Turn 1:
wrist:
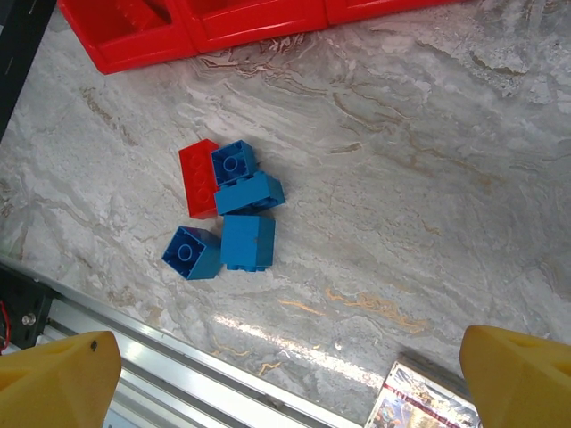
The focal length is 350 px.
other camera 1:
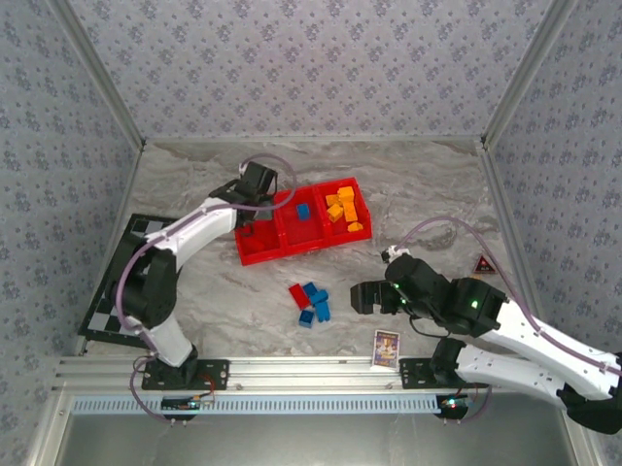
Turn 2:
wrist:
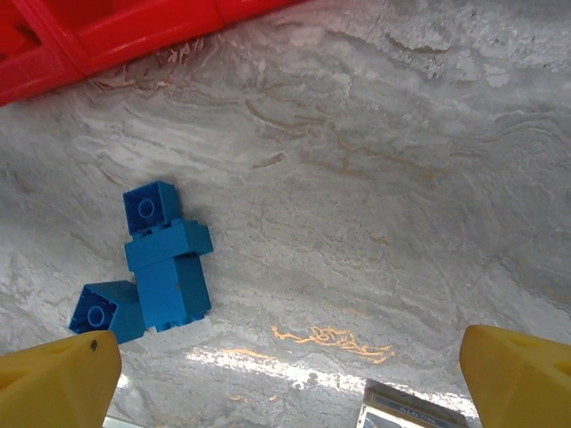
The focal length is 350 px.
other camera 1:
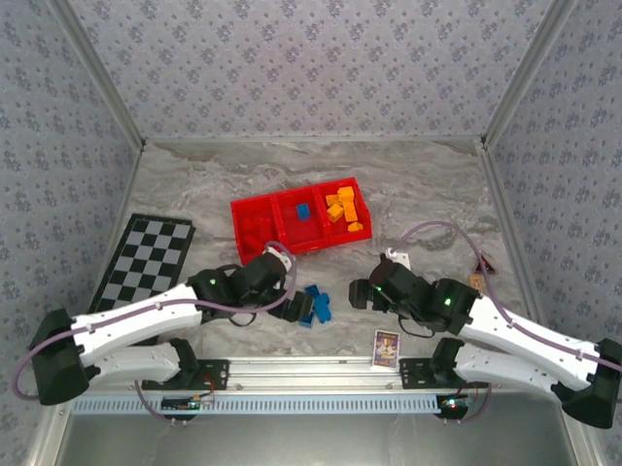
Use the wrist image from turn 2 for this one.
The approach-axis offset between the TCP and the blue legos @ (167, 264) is 118mm.
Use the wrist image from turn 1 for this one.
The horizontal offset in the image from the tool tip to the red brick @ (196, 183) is 78mm left.
